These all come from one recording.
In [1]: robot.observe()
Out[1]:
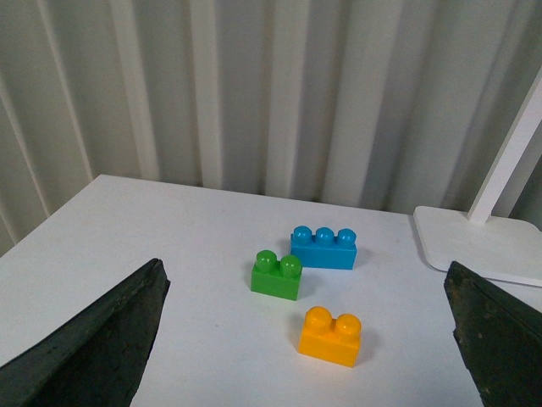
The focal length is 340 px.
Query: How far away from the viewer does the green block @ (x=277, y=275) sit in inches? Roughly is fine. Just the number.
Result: 17
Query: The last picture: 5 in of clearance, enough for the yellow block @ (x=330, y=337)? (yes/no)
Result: Yes.
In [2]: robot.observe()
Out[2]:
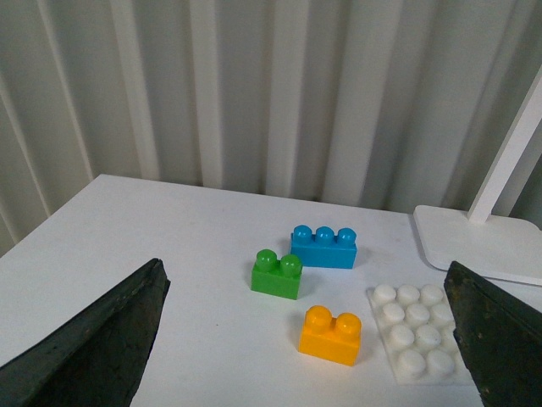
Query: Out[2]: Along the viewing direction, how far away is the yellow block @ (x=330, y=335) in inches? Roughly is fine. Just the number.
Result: 14
